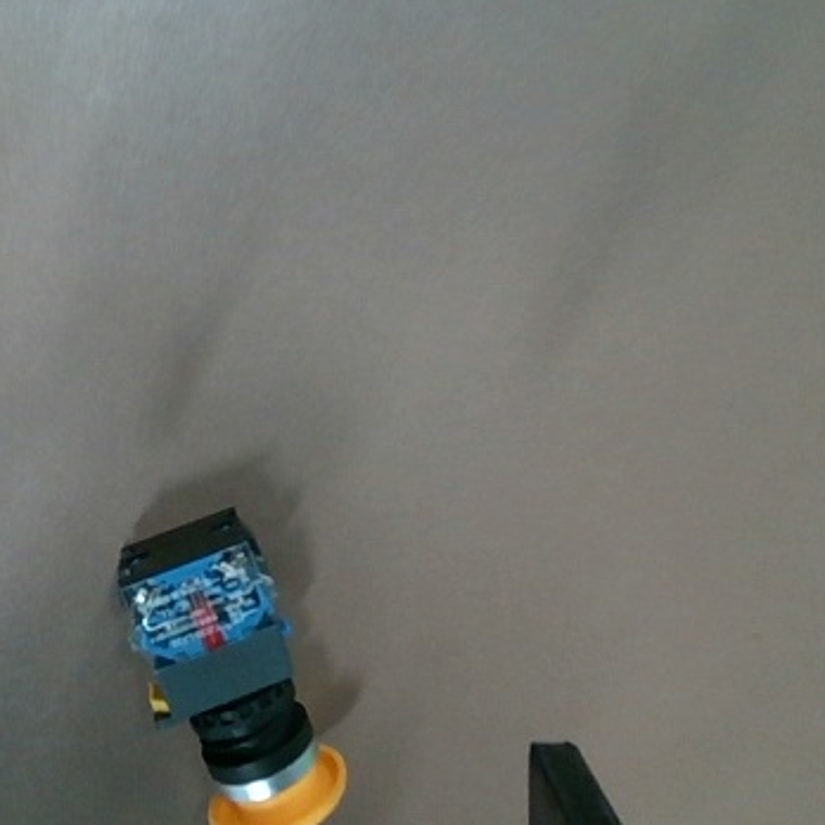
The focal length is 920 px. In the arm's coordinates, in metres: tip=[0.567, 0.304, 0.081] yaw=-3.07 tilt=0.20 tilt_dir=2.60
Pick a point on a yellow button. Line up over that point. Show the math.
Yellow button: at (226, 674)
Going straight down, the gripper lands at: (233, 623)
Offset right in the picture ≈ -0.002 m
Offset up in the picture ≈ -0.013 m
Picture right, in the arm's axes = (cos(yaw), sin(yaw)) = (cos(-3.07), sin(-3.07)) = (-0.997, -0.072)
Picture up, in the arm's axes = (-sin(yaw), cos(yaw)) = (0.072, -0.997)
Move = offset right · picture right + offset up · picture up = -0.002 · (-0.997, -0.072) + (-0.013) · (0.072, -0.997) = (0.001, 0.013) m
Target = tip + move = (0.567, 0.304) + (0.001, 0.013) = (0.568, 0.317) m
Length of the move = √(0.001² + 0.013²) = 0.013 m
Lined up already (within 0.02 m)? 0.013 < 0.02, so yes
